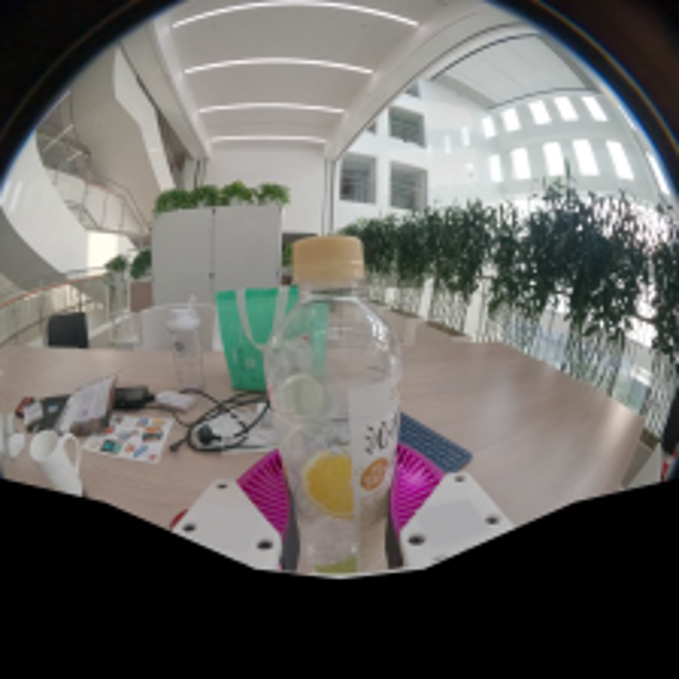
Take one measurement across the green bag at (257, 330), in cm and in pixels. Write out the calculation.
True span ≈ 24.3 cm
Edges: (255, 288), (261, 388)
Apparent span = sqrt((261 - 255)^2 + (388 - 288)^2) = 100 px
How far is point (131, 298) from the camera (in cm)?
245.8
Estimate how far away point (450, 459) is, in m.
0.41
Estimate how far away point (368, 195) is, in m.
6.78
